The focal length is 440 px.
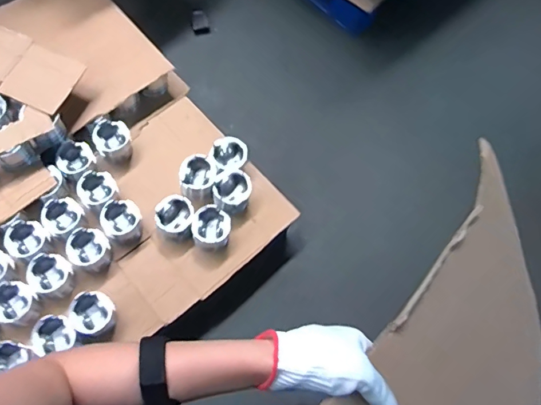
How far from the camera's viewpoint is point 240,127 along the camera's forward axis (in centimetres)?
180.7

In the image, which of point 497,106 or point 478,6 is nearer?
point 497,106

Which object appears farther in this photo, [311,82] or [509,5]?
[509,5]

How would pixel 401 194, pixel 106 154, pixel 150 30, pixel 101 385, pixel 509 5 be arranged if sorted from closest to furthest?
pixel 101 385
pixel 106 154
pixel 401 194
pixel 150 30
pixel 509 5

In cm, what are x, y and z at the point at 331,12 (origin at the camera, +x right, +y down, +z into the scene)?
(25.8, -83.7, 201.5)

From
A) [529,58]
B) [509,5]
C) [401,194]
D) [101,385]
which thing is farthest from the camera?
[509,5]

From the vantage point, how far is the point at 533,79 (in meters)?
1.97

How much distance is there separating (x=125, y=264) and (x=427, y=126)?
1.27 meters

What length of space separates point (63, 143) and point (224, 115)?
27.58 inches

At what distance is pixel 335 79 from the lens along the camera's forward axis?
77.59 inches

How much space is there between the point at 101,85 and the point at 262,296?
0.89 metres

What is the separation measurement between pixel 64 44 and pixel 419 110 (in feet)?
4.54

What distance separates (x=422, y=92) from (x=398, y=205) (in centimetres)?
59.7

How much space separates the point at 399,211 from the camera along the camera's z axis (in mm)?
1563

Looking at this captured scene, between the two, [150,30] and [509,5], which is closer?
[150,30]

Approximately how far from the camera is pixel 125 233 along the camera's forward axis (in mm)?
1287

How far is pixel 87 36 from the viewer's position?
1505mm

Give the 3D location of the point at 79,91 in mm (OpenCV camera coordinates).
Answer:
(-617, -358, 1356)

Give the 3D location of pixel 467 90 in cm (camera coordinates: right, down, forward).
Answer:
(80.4, -46.4, 197.5)

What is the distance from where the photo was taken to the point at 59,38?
1484 millimetres

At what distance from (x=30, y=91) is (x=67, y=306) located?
657 millimetres

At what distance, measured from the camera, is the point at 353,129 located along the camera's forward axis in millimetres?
1847

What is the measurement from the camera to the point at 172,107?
4.984ft
